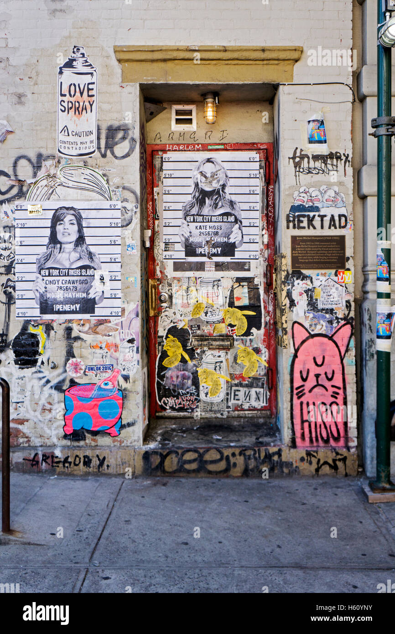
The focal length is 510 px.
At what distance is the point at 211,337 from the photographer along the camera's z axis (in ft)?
18.5

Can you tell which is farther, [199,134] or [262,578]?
[199,134]

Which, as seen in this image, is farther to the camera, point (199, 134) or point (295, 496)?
point (199, 134)

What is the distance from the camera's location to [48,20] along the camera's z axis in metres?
5.03

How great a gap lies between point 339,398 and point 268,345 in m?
1.00

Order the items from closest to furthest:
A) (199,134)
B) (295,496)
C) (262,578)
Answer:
1. (262,578)
2. (295,496)
3. (199,134)

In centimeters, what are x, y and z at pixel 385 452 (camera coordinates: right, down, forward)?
(168, 121, 453)

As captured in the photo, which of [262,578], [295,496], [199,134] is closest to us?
[262,578]

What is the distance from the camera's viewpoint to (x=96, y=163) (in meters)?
5.10

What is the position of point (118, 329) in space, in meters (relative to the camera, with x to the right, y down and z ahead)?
(-0.80, 0.12, 5.14)

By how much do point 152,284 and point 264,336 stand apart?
139cm

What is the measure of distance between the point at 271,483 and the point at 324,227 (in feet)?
8.47

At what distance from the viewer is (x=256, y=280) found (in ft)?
18.5

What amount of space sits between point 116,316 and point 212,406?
152 centimetres

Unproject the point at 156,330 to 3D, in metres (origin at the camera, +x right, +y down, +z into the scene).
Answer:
(-0.46, 0.16, 5.69)

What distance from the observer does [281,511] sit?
430 centimetres

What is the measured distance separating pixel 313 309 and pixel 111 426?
2.36 metres

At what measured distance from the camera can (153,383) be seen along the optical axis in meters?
5.70

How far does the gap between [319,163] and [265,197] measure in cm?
74

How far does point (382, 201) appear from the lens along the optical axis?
4516 millimetres

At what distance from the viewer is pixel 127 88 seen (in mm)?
5047

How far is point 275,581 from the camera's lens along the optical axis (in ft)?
10.8
